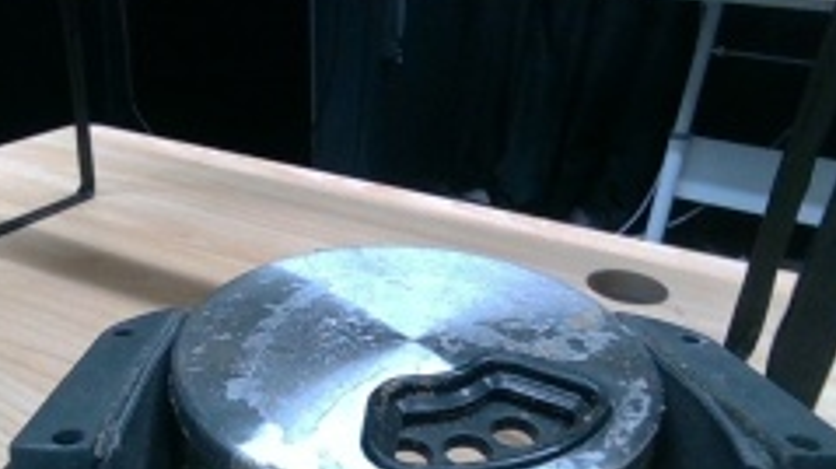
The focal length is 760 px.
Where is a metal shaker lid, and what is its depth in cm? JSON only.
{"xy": [418, 393], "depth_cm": 8.0}
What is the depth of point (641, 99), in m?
1.940
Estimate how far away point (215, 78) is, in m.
1.570
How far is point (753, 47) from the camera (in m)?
1.636
